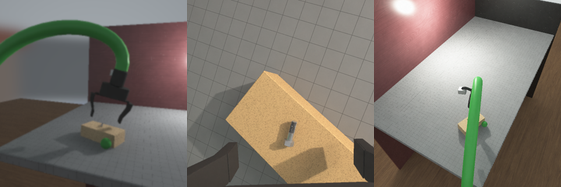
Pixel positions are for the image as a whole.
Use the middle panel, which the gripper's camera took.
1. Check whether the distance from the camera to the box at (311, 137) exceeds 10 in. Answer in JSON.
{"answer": false}
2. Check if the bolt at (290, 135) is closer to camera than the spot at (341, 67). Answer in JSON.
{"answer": true}
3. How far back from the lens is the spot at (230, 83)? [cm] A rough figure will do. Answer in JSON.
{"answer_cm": 26}
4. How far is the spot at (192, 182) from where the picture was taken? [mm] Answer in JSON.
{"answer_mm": 107}
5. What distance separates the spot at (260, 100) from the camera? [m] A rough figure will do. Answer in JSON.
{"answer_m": 0.20}
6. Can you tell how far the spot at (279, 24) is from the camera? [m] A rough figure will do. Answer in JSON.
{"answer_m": 0.23}
